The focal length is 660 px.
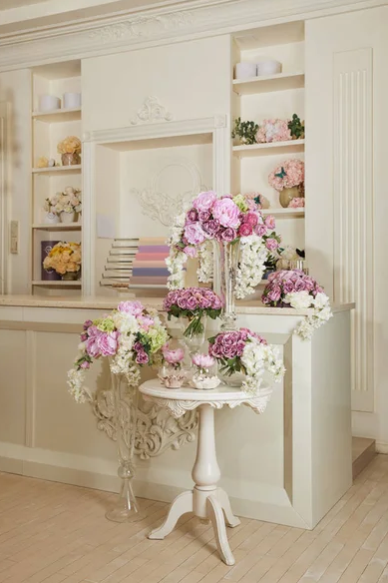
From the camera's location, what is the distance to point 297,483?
2.96 m

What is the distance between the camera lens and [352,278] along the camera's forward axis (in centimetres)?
448

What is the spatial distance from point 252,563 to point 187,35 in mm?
3844

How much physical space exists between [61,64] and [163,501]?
3.85 m

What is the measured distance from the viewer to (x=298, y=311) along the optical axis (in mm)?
2956

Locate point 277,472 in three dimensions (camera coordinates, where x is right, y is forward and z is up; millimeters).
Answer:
(383, 3040, -828)

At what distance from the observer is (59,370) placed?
3629 mm

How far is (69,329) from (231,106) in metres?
2.27

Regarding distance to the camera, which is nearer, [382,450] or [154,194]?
[382,450]

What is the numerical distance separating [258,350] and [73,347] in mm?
1374

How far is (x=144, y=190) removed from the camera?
5569mm

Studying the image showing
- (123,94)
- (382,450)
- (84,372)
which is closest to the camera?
(84,372)

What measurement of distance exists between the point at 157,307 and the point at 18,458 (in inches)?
50.2

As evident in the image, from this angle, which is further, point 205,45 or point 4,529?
point 205,45

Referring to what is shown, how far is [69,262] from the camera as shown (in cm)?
557

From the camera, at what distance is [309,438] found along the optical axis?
2.95 m

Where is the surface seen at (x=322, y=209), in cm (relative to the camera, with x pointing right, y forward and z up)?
(89, 458, 57)

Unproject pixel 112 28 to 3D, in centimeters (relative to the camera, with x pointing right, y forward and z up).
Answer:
(-64, 522, 207)

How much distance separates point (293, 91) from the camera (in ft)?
16.4

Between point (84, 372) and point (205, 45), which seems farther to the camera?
point (205, 45)

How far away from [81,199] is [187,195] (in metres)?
0.94

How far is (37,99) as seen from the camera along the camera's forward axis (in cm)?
586

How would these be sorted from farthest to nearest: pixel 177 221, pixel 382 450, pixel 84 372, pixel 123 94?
1. pixel 123 94
2. pixel 382 450
3. pixel 84 372
4. pixel 177 221
